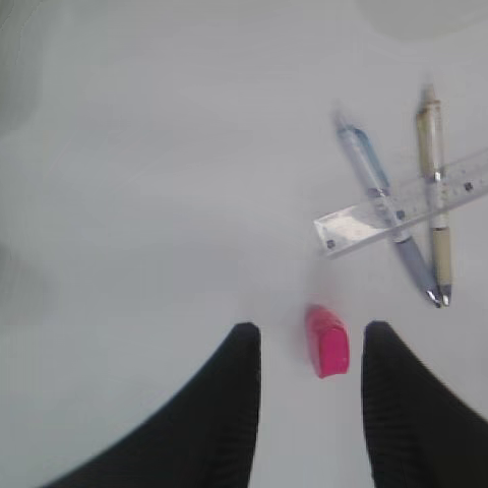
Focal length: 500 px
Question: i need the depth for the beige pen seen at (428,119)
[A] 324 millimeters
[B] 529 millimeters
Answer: [A]

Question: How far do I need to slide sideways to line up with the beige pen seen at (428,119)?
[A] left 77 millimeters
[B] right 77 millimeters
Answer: [B]

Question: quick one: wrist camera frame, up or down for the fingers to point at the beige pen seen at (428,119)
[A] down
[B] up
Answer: [B]

